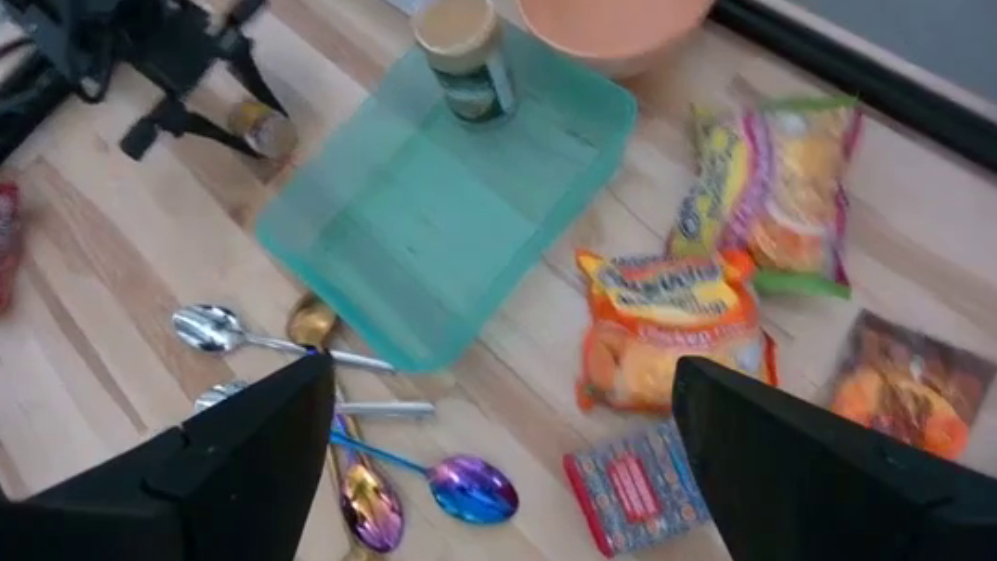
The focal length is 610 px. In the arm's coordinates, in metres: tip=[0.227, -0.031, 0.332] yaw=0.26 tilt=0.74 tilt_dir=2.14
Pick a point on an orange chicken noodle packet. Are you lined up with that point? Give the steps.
Orange chicken noodle packet: at (674, 307)
Going straight down, the gripper lands at: (595, 459)
Gap right in the image ≈ 0.058 m
Gap up in the image ≈ 0.095 m
Image right, in the arm's axes = (cos(yaw), sin(yaw)) = (cos(0.26), sin(0.26)) = (0.966, 0.257)
Image up, in the arm's axes = (-sin(yaw), cos(yaw)) = (-0.257, 0.966)
Move = gap right · image right + gap up · image up = 0.058 · (0.966, 0.257) + 0.095 · (-0.257, 0.966) = (0.032, 0.107) m
New position = tip + move = (0.227, -0.031) + (0.032, 0.107) = (0.259, 0.076) m
Length of the move = √(0.032² + 0.107²) = 0.112 m
Lined up (within 0.02 m)? 0.112 ≥ 0.02, so no
